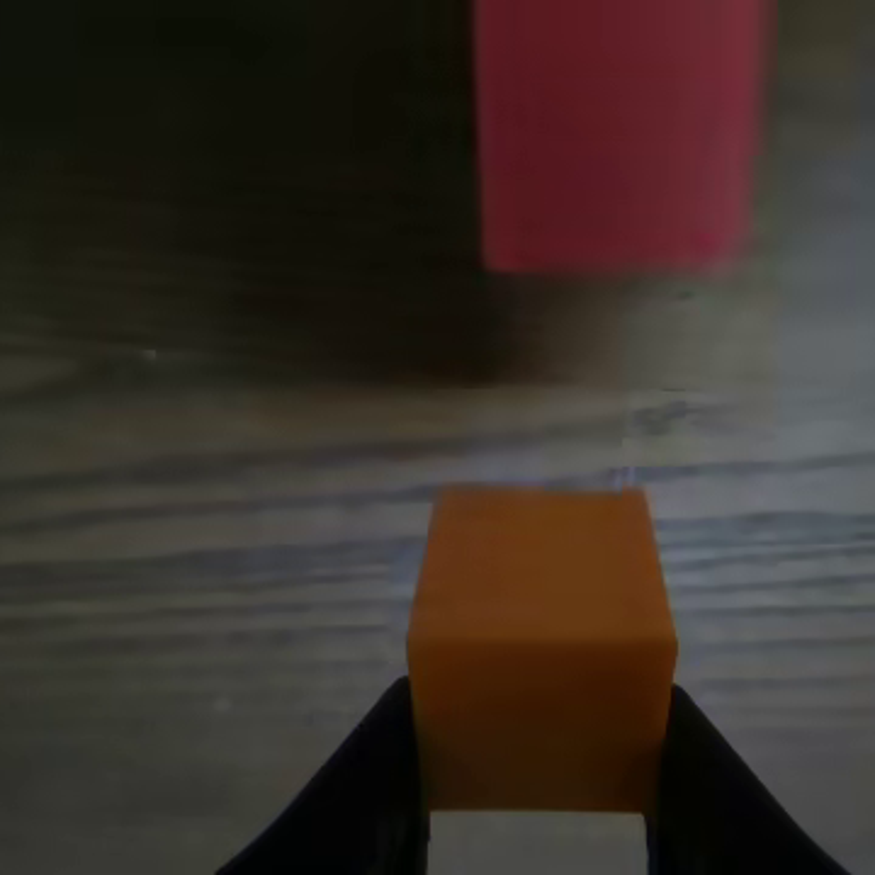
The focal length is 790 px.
Q: need width of the orange cube at (540, 623)
A: 2.8 cm
